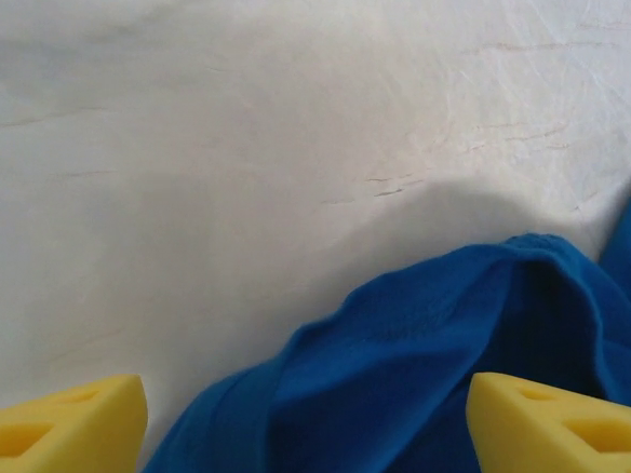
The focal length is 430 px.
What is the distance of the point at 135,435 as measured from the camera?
8.5 centimetres

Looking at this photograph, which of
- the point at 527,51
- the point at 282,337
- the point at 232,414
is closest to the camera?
the point at 232,414

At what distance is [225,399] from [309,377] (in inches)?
0.89

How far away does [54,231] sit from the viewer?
0.103m

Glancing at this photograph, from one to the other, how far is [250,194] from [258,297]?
29 mm

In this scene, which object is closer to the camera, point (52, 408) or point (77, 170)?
point (52, 408)

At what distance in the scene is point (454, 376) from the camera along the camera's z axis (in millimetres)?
121

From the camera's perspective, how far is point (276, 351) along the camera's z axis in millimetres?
124

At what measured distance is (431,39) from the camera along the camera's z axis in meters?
0.138

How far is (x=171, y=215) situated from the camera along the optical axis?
112mm

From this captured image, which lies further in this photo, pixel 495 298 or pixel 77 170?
pixel 495 298

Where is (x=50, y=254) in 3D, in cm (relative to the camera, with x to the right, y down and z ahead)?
(-6.6, 0.4, 10.3)

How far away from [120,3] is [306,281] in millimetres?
89

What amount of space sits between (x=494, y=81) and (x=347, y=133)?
0.195 feet

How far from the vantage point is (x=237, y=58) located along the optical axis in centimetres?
11.7

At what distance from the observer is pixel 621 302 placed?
0.462 feet

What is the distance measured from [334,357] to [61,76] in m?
0.101

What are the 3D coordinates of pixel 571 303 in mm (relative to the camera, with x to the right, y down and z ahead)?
(77, 20, 129)

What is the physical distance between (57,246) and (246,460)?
2.73 inches

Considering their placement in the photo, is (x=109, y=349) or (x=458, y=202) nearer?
(x=109, y=349)

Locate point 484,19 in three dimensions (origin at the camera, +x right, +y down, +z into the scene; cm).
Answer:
(5.8, -7.4, 14.5)

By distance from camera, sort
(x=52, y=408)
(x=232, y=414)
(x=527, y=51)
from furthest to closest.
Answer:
(x=527, y=51) → (x=232, y=414) → (x=52, y=408)

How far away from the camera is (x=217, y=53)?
115 millimetres
